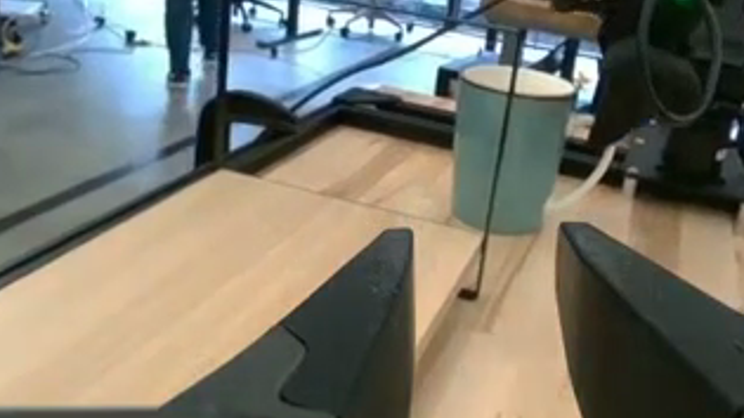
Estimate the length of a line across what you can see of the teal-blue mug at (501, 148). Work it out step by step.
True span ≈ 8.2 cm
Edges: (454, 139), (559, 160)
Apparent span = √((559 - 454)² + (160 - 139)²) = 107 px
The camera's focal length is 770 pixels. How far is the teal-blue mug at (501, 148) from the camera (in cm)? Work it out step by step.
Distance from the camera = focal length × true span / apparent span = 770 × 8.2 / 107 = 59.0 cm
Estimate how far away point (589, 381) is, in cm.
9.1
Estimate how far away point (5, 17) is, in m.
3.581
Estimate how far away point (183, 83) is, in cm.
363.5
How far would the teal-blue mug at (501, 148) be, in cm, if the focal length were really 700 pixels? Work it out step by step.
Distance from the camera = focal length × true span / apparent span = 700 × 8.2 / 107 = 53.6 cm
